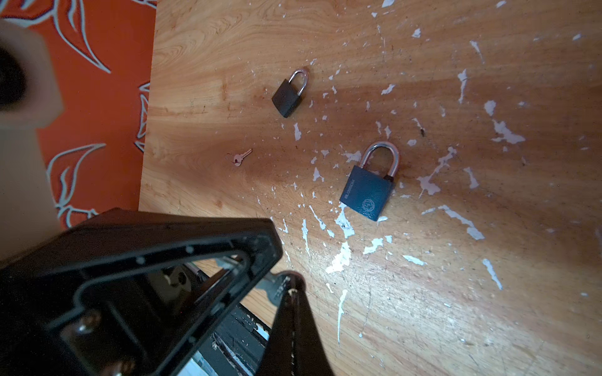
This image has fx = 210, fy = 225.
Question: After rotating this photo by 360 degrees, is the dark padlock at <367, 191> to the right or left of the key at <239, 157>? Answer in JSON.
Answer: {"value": "right"}

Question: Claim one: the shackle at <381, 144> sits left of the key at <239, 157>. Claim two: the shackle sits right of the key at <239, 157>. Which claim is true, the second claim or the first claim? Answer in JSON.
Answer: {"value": "the second claim"}

